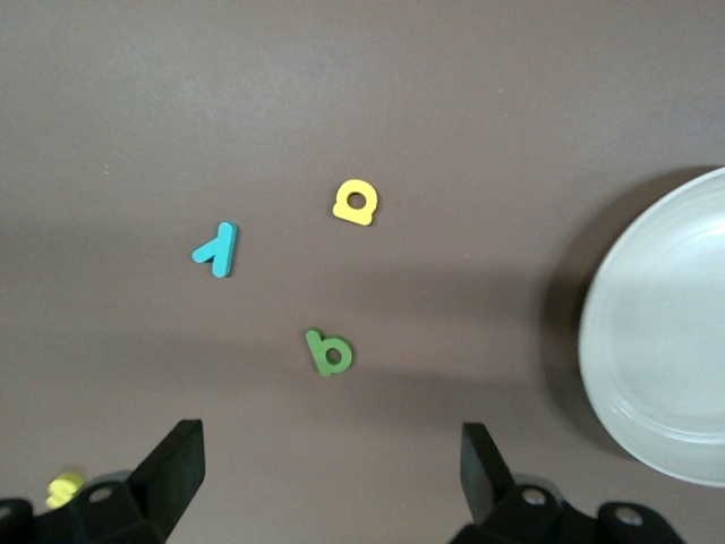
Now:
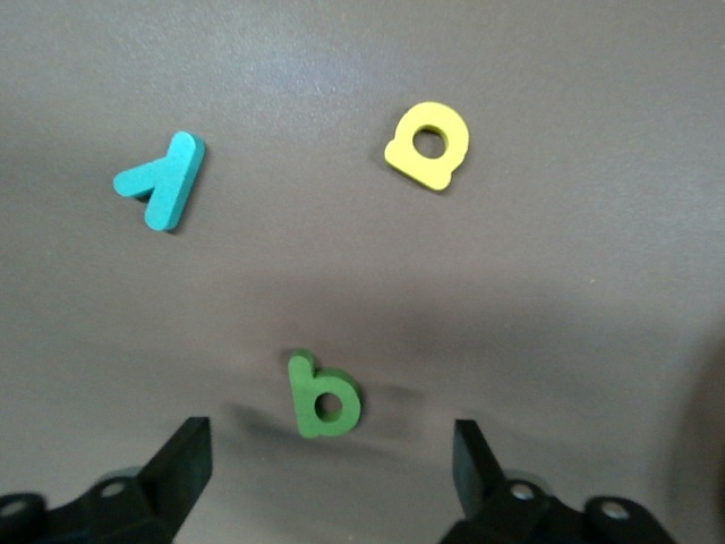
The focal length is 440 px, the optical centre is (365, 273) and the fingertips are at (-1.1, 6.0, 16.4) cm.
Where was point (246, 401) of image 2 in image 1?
[286, 362]
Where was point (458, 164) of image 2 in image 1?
[374, 209]
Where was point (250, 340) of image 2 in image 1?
[282, 327]
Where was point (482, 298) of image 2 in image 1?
[406, 278]
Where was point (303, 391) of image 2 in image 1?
[317, 350]
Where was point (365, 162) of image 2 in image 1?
[323, 217]
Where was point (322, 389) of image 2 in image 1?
[328, 346]
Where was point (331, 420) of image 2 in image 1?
[336, 363]
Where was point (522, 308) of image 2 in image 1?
[431, 279]
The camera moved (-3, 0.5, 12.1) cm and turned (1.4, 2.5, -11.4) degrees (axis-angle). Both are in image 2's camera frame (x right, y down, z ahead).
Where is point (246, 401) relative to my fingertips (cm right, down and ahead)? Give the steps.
Match in image 1: (286, 362)
Lens distortion: small
Without the rotation = (286, 362) rotated by (-1.4, -2.5, 11.4) degrees = (248, 355)
Disparity in y = 355 - 401 = -46 px
Pixels from centre = 355 - 273 = 82 px
Depth = (focal length * move down - pixels from centre * move ahead) / disparity = (440 * 0.5 - 82 * 12.1) / (-46) = (220 - 992.2) / (-46) = -772.2 / (-46) = 16.8 cm
Right of the camera = (x - centre x) * depth / focal length = (246 - 365) * 16.8 / 440 = -4.5 cm
Down from the camera = (y - centre y) * depth / focal length = (401 - 273) * 16.8 / 440 = 4.9 cm
From the fingertips = (right, down, depth) - fingertips = (-4.5, 4.9, 16.8) - (-1.1, 6.0, 16.4) = (-3.4, -1.1, 0.4) cm
Between the fingers? maybe
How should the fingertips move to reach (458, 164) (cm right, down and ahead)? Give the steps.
Match in image 1: (374, 209)
Lens distortion: small
Without the rotation = (374, 209) rotated by (-1.4, -2.5, 11.4) degrees = (366, 221)
Disparity in x = 366 - 458 = -92 px
Pixels from centre = 366 - 365 = 1 px
Depth = (focal length * move right - pixels from centre * move ahead) / disparity = (440 * (-3) - 1 * 12.1) / (-92) = (-1320 - 12.1) / (-92) = -1332.1 / (-92) = 14.5 cm
Right of the camera = (x - centre x) * depth / focal length = (458 - 365) * 14.5 / 440 = 3.1 cm
Down from the camera = (y - centre y) * depth / focal length = (164 - 273) * 14.5 / 440 = -3.6 cm
From the fingertips = (right, down, depth) - fingertips = (3.1, -3.6, 14.5) - (-1.1, 6.0, 16.4) = (4.2, -9.6, -1.9) cm
Between the fingers? no
